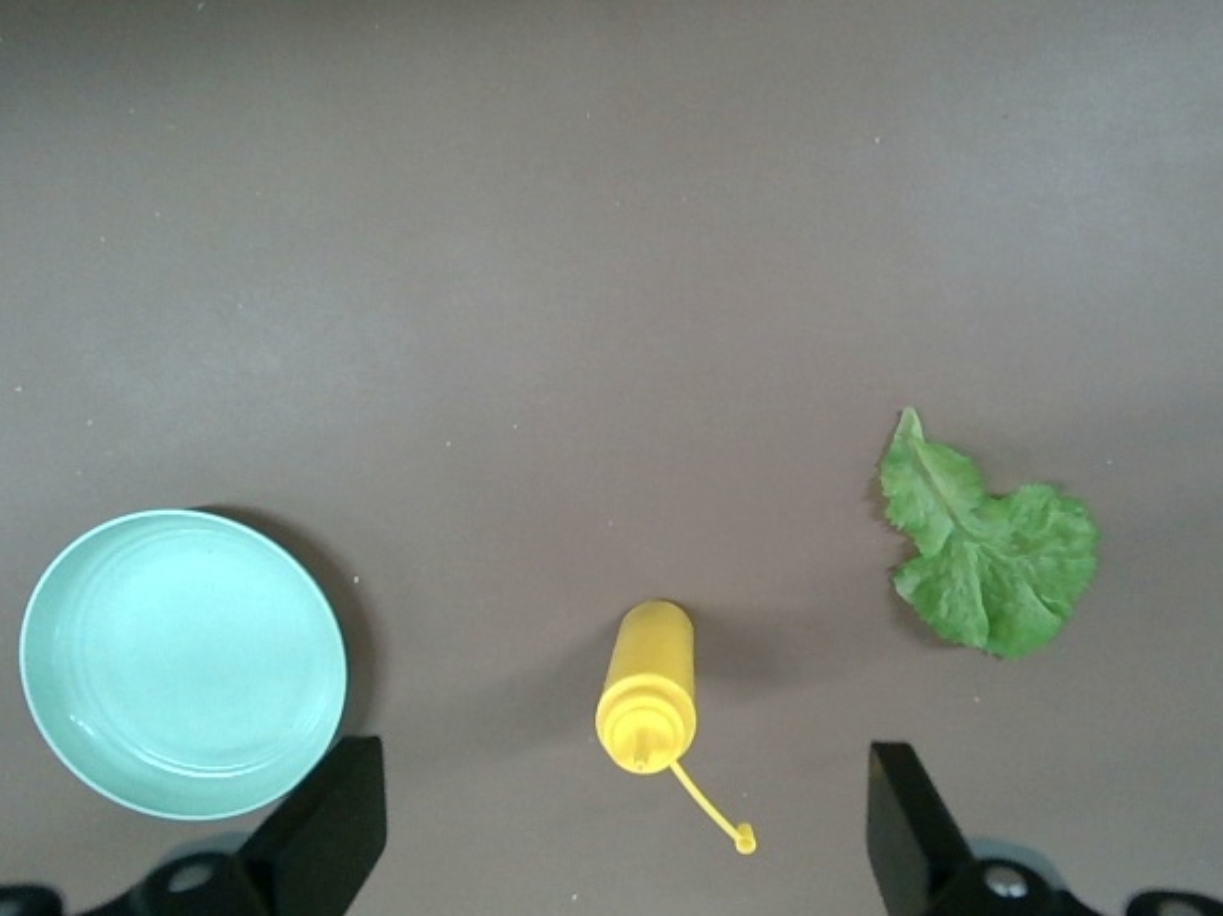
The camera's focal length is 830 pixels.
Input: If paint floods the photo upward from the bottom, does the green lettuce leaf stay clear of it longer than the yellow squeeze bottle near x=647, y=712?
Output: Yes.
Input: From the camera's view, which side of the green lettuce leaf faces away from the yellow squeeze bottle near x=647, y=712, right or left, so a sideways reach there won't hit the yellow squeeze bottle near x=647, y=712?
Output: Right.
Input: Spin the picture half a turn in its own plane. Which side of the yellow squeeze bottle near x=647, y=712 is the green lettuce leaf on then, right or left?
Output: Left.
Input: If you index the photo as a matrix with rows counted from the top, does the green lettuce leaf sit in a later row than the yellow squeeze bottle near x=647, y=712?
Output: No.
